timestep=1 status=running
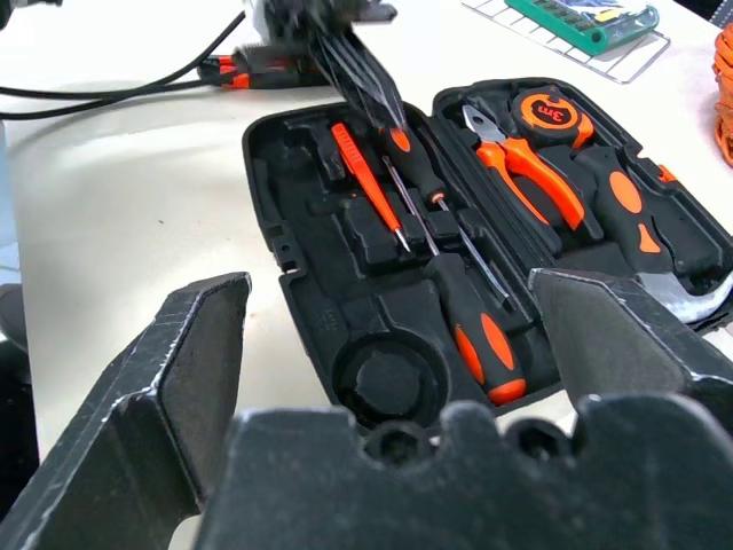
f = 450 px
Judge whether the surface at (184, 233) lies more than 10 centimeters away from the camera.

yes

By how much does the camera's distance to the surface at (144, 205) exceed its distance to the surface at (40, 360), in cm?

The surface at (144, 205) sits 6.3 centimeters further back.

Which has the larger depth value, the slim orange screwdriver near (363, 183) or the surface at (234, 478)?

It's the slim orange screwdriver near (363, 183).

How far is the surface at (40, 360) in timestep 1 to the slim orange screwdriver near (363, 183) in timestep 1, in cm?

About 20.0 centimeters, straight-line.

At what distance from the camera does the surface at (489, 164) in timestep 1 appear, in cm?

Depth: 30.6 centimeters.

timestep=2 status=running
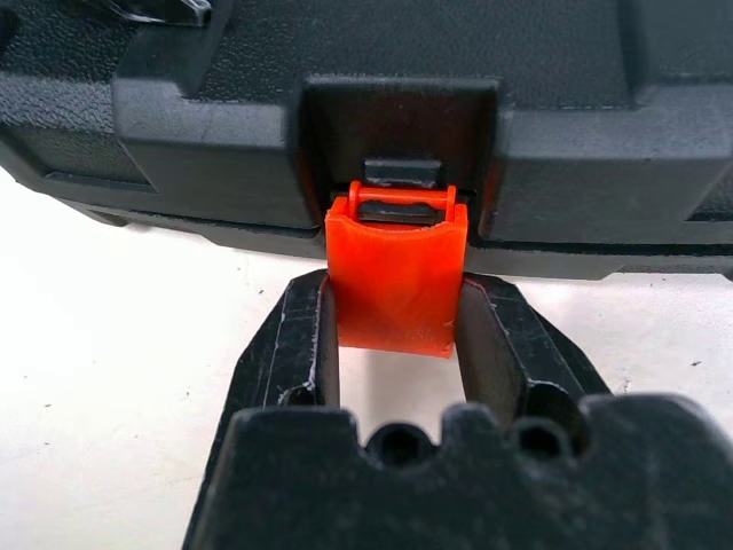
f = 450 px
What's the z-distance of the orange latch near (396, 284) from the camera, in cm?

9.7 centimeters, roughly.

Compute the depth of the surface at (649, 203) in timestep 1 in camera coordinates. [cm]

Looks like 29.7 centimeters.

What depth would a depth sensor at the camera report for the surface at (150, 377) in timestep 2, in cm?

Estimated at 13.4 centimeters.

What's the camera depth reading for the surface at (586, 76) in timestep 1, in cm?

It's about 42.7 centimeters away.

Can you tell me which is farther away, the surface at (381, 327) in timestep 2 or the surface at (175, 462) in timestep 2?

That would be the surface at (175, 462) in timestep 2.

